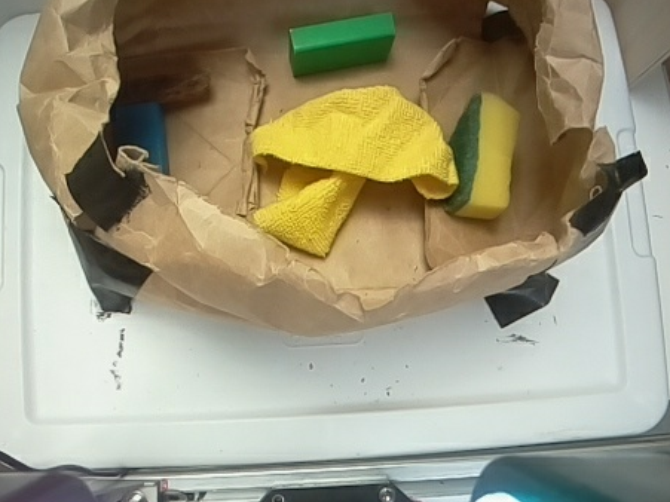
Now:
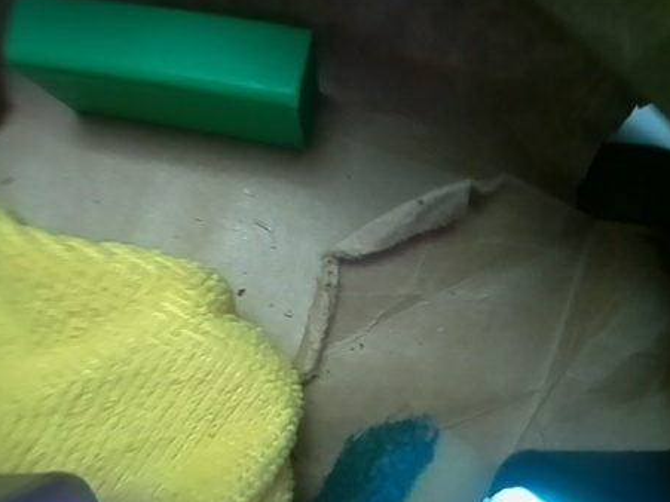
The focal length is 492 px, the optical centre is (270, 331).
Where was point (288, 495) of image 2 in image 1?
[446, 144]
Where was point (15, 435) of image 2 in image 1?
[373, 145]
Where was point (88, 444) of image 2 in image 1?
[391, 143]
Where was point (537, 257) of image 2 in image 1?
[479, 61]
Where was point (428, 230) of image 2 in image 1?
[444, 64]
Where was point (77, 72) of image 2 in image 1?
[317, 52]
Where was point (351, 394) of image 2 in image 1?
[443, 126]
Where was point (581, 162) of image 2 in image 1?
[479, 27]
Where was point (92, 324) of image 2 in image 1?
[379, 110]
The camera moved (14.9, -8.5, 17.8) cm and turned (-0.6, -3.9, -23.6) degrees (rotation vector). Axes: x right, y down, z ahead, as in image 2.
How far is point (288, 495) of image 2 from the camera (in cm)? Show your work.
Match in image 1: (446, 144)
Lens distortion: small
With the camera's turn undone = (446, 144) rotated by (0.6, 3.9, 23.6) degrees = (549, 228)
Parallax in y = 228 - 495 = -267 px
Pixels from centre = 228 - 331 = -103 px
Depth = (focal length · move down - pixels from centre · move ahead) / parallax = (492 · (-8.5) - (-103) · 17.8) / (-267) = (-4182 - (-1833.4)) / (-267) = -2348.6 / (-267) = 8.8 cm
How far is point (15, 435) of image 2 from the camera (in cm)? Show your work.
Match in image 1: (373, 145)
Lens distortion: small
With the camera's turn undone = (373, 145) rotated by (0.6, 3.9, 23.6) degrees = (477, 200)
Parallax in x = 477 - 15 = 462 px
Pixels from centre = 477 - 270 = 207 px
Depth = (focal length · move right - pixels from centre · move ahead) / parallax = (492 · 14.9 - 207 · 17.8) / 462 = (7330.8 - 3684.6) / 462 = 3646.2 / 462 = 7.9 cm
